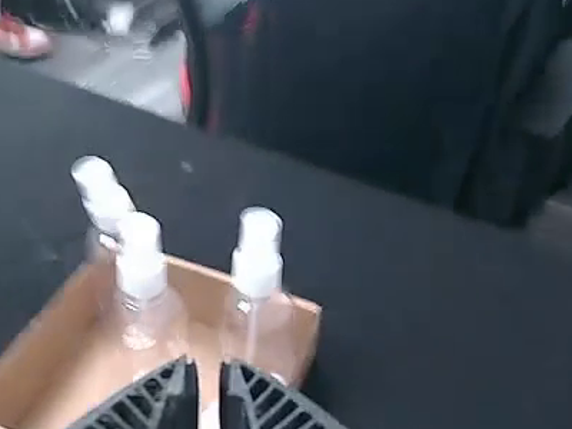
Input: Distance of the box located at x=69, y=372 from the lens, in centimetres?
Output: 39.6 centimetres
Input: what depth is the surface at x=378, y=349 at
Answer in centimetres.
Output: 41.6 centimetres
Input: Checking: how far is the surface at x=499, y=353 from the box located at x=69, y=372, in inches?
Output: 10.7 inches
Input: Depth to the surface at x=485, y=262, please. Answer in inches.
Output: 18.5 inches
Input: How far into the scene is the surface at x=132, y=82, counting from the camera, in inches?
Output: 76.4 inches
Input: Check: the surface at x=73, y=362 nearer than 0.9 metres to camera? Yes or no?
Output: yes
